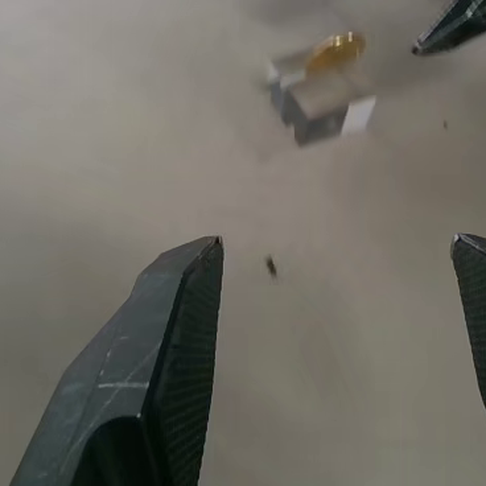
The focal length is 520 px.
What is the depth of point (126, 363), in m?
0.065
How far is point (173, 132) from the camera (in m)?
0.204
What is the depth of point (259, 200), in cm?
19.6
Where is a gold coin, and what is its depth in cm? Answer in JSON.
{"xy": [341, 49], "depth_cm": 20.8}
